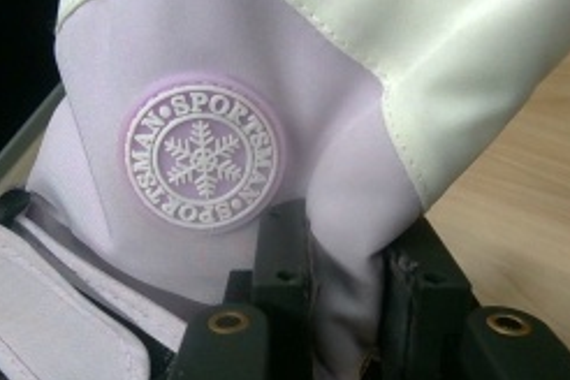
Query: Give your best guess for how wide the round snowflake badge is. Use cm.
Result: 2.7 centimeters.
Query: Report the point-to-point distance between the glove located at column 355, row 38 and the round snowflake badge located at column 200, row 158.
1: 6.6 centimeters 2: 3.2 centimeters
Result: 2: 3.2 centimeters
